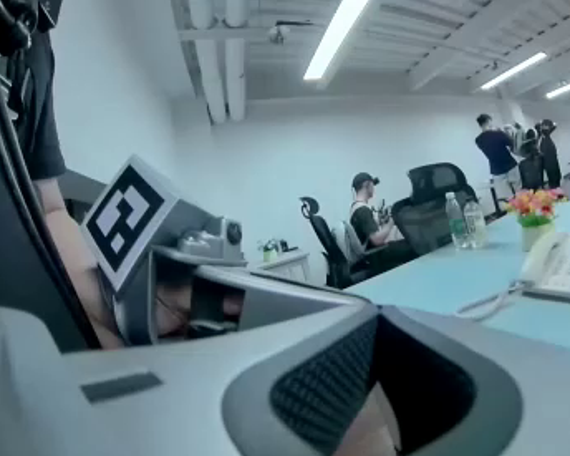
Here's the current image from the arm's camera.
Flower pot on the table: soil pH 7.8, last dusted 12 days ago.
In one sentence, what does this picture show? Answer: A wide-angle view from a gripper shows an office-like room with a light blue table holding bottles, flowers and a telephone, with black office chairs and several people in the background.
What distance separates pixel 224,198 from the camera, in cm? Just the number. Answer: 311
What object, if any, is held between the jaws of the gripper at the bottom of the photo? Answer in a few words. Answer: Nothing that can be seen.
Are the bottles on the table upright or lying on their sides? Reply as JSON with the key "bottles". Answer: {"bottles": "upright"}
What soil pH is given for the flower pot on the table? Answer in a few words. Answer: pH 7.8
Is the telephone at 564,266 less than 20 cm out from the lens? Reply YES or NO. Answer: NO
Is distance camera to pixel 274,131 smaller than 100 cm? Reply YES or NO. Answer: NO
